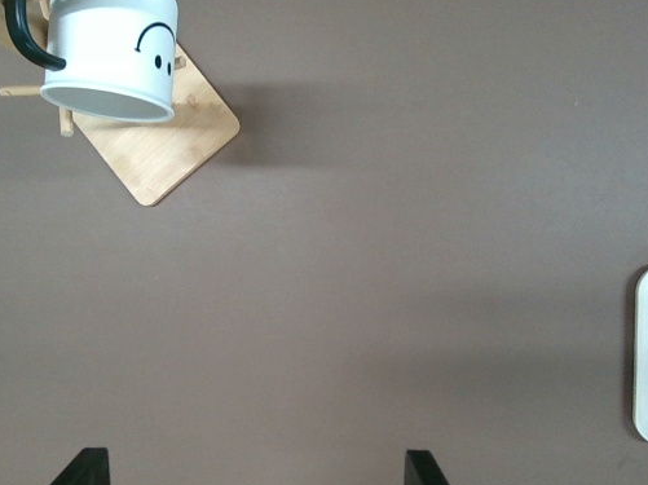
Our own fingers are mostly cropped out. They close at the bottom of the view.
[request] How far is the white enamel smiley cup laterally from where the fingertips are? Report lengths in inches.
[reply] 4.3 in left, more or less.
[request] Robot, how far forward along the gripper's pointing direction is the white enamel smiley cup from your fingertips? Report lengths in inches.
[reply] Approx. 7.2 in.
